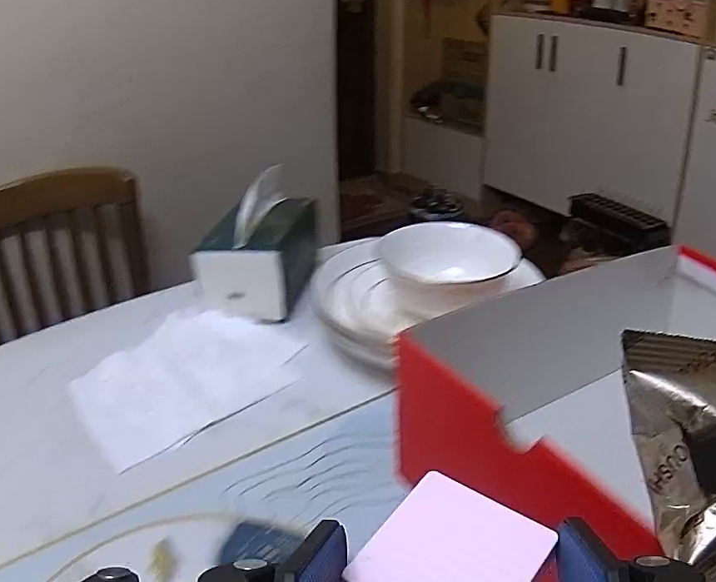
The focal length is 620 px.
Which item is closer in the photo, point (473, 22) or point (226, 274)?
point (226, 274)

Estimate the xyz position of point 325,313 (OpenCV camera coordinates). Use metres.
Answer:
(-0.027, 0.018, 0.503)

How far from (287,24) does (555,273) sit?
153.2cm

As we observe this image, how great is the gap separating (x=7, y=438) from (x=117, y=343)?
15.1 cm

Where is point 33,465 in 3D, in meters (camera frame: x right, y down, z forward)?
(-0.256, 0.123, 0.424)

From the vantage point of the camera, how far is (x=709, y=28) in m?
1.707

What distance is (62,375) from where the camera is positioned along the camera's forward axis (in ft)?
1.736

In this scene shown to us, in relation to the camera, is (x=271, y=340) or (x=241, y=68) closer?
(x=271, y=340)

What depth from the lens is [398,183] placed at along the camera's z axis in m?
3.298

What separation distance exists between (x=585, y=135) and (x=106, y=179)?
5.866 ft

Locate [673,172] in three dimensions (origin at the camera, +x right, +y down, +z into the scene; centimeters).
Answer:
(106.6, -44.1, 193.7)

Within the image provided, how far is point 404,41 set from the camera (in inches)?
120.11

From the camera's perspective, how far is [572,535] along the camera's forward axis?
0.410 feet

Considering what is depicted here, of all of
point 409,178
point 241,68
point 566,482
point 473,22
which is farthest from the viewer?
point 409,178

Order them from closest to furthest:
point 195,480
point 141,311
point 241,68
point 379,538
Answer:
1. point 379,538
2. point 195,480
3. point 141,311
4. point 241,68

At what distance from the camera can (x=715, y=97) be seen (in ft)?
5.652

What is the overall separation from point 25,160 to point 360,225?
1.906 m

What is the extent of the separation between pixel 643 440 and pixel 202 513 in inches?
11.40

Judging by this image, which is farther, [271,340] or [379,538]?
[271,340]

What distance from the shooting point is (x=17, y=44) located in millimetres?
986

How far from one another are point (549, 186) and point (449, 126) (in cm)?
67.1

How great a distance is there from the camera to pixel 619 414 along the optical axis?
44.4cm

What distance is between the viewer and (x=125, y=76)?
1.132 m
